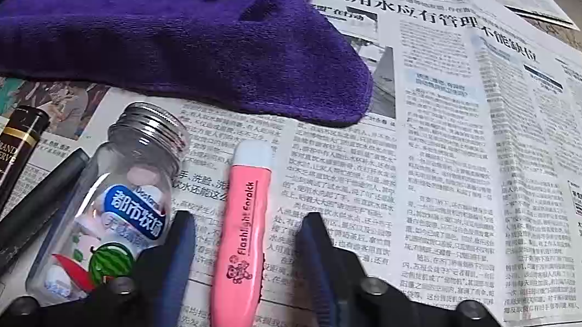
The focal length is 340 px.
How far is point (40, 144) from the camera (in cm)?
14.8
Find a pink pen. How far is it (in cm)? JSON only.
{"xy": [244, 239], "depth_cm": 11.3}
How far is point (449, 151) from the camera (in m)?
0.148
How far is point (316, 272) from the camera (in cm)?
9.2
